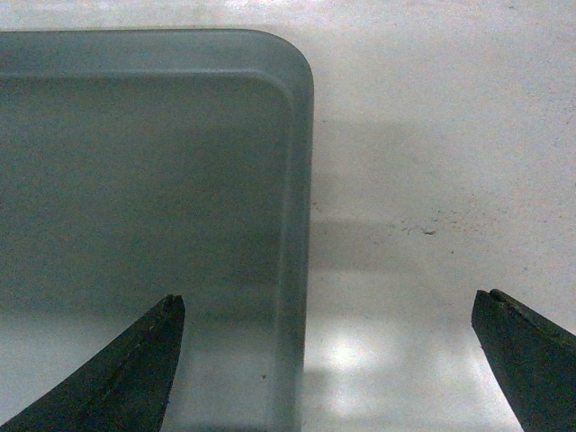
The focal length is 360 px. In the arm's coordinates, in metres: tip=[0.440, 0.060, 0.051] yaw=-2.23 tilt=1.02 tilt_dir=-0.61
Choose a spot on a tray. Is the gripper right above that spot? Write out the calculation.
Tray: pixel (145, 180)
Where the gripper would land: (328, 317)
Error right in the picture ~ -0.073 m
Error up in the picture ~ 0.056 m
Picture right, in the arm's axes = (cos(yaw), sin(yaw)) = (cos(-2.23), sin(-2.23)) = (-0.612, -0.790)
Picture up, in the arm's axes = (-sin(yaw), cos(yaw)) = (0.790, -0.612)
Move = error right * picture right + error up * picture up = -0.073 * (-0.612, -0.790) + 0.056 * (0.790, -0.612) = (0.089, 0.023) m
Goal = tip + move = (0.440, 0.060) + (0.089, 0.023) = (0.529, 0.083) m
Distance to move = sqrt(0.089**2 + 0.023**2) = 0.092 m
Lined up (within 0.02 m)? 0.092 >= 0.02, so no
